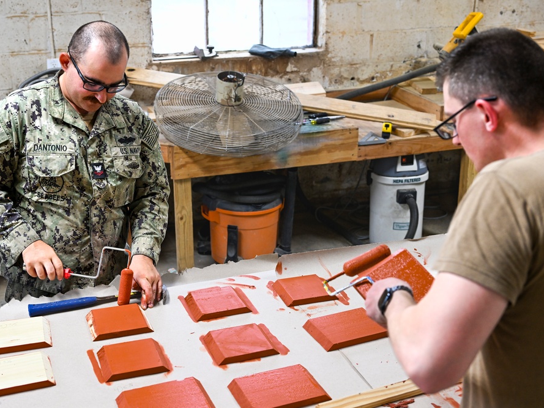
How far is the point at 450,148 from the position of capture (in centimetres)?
419

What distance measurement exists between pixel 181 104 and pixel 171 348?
195 centimetres

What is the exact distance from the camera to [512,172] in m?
1.06

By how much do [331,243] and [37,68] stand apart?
2467 mm

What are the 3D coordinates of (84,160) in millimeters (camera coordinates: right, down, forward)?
(-702, -162, 2265)

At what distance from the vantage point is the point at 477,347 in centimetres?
107

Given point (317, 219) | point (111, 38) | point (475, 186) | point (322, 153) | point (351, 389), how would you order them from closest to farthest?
point (475, 186) → point (351, 389) → point (111, 38) → point (322, 153) → point (317, 219)

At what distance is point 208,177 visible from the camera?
476cm

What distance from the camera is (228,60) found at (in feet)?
14.6

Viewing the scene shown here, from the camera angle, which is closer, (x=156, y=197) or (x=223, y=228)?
(x=156, y=197)

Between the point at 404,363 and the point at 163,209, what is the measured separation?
1.55 metres

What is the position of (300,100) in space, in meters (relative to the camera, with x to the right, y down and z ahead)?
(0.18, -0.67, 3.94)

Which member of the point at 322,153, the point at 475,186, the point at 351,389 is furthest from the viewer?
the point at 322,153

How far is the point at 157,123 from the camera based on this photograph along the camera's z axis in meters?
3.48

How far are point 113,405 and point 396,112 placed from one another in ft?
9.99

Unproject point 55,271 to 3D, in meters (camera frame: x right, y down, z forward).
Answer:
(-0.75, 0.23, 2.09)

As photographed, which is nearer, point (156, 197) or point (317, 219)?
point (156, 197)

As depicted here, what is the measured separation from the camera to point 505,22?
203 inches

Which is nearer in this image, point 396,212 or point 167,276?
point 167,276

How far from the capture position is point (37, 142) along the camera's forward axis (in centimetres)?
219

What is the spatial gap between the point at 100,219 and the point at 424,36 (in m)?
3.51

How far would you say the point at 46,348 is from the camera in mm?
1813

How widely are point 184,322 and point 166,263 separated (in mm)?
2459
